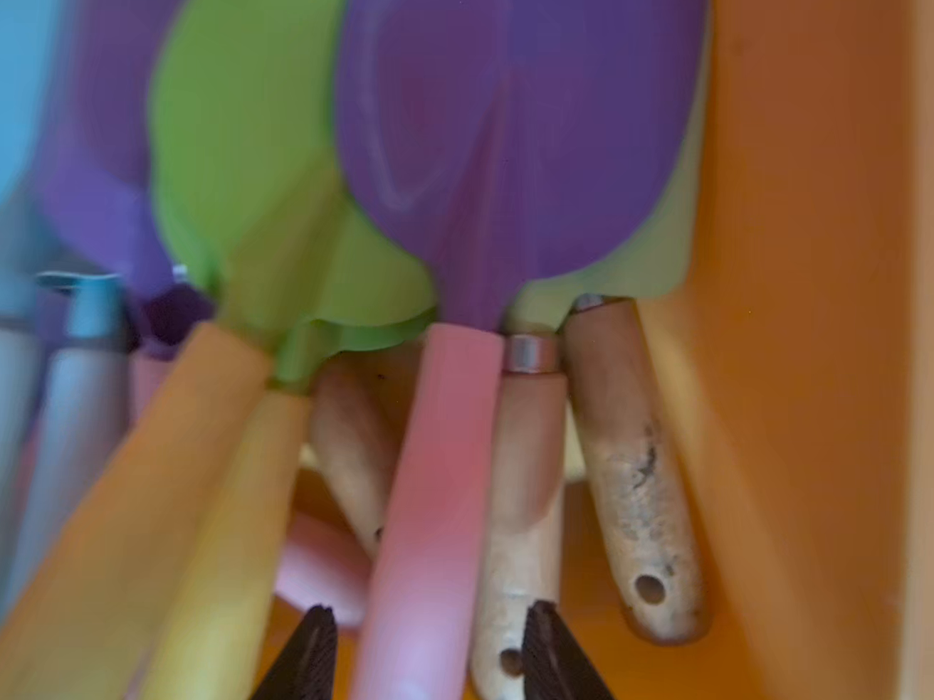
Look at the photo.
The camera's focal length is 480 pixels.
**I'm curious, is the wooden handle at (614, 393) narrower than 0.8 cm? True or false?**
False.

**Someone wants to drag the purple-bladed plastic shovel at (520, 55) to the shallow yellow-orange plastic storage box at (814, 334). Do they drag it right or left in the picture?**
Right.

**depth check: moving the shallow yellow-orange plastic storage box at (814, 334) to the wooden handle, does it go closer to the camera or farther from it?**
Farther.

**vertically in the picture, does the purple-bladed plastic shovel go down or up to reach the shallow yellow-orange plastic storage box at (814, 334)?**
Down.

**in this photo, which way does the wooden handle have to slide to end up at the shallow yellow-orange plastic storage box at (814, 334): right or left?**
Right.

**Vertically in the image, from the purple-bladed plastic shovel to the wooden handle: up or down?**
Down.

